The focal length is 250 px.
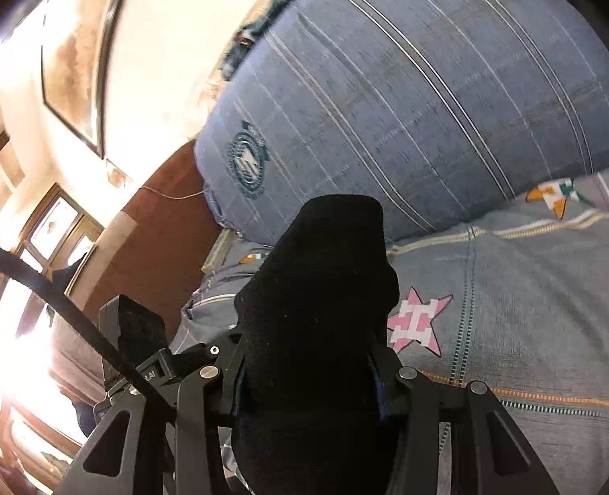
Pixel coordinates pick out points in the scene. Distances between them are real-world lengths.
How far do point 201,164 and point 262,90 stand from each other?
1.030ft

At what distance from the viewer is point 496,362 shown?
0.16 meters

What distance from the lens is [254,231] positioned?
62.1 cm

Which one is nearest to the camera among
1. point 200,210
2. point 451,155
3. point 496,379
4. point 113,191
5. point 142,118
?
point 496,379

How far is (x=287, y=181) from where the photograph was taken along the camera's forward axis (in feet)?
1.55

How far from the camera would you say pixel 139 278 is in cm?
60.0

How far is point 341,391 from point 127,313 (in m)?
0.19

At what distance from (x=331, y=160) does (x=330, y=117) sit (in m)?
0.07

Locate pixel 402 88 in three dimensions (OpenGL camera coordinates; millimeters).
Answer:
(130, 216, -264)

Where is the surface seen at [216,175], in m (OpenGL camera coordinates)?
(-0.230, 0.190, -0.597)

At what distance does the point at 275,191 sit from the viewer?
505 millimetres

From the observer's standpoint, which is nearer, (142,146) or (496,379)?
(496,379)

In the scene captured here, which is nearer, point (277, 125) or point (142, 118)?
point (277, 125)

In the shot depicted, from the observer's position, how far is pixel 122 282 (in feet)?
1.85

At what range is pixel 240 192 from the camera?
0.57 metres

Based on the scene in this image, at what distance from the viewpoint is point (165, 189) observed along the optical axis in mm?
716

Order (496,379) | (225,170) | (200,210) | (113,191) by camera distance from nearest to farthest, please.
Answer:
1. (496,379)
2. (225,170)
3. (200,210)
4. (113,191)

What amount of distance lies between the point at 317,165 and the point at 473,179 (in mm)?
256

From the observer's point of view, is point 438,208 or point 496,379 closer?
point 496,379

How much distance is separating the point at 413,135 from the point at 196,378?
0.35 m

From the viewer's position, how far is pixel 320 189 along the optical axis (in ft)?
1.43

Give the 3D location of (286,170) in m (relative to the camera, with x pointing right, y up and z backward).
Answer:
(-0.035, 0.149, -0.458)

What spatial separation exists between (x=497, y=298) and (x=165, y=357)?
0.966 ft
